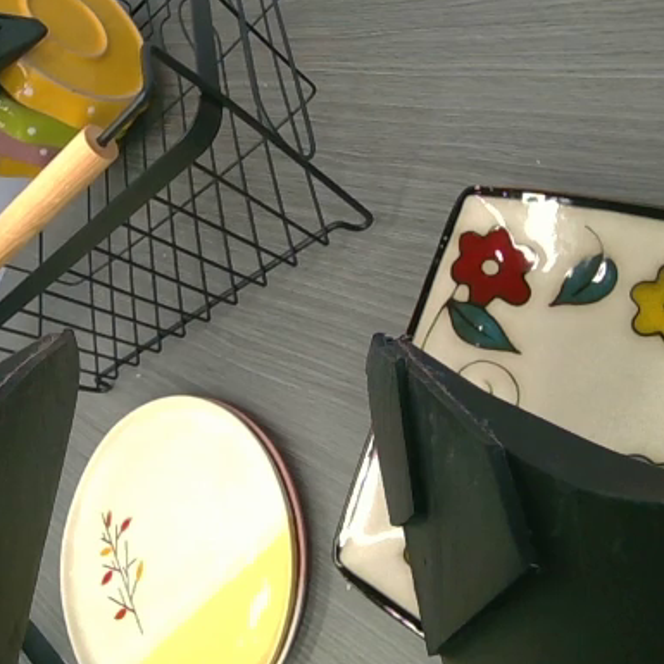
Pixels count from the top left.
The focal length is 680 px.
Q: How far away along the pointing direction is the cream plate at column 181, row 551 from the gripper fingertips in cm?
A: 6.1cm in the pointing direction.
Q: Looking at the image, how far left or right of the fingertips is the cream plate at column 181, row 551 in cm?
A: 3.2cm to the left to line up with the cream plate at column 181, row 551.
Q: From the jaws, how far left or right is the wooden handle at column 78, row 166 in cm?
A: Roughly 6.4cm to the left for the wooden handle at column 78, row 166.
Q: What is the forward (approach-axis) distance from the jaw tips to the wooden handle at column 78, row 166 in cm?
A: 13.6cm ahead.
